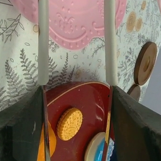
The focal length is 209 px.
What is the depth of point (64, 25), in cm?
23.4
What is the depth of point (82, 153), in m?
0.377
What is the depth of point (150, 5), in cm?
44.5
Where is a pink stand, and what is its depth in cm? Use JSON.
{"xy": [84, 10], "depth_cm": 25.9}
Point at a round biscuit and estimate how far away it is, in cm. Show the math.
Pixel: (69, 122)
Edge pixels: (62, 139), (77, 108)
Apparent span = sqrt((77 - 62)^2 + (139 - 108)^2) = 34 px
Real span ≈ 4.7 cm
Depth = focal length * real span / apparent span = 209 * 4.7 / 34 = 28.9 cm
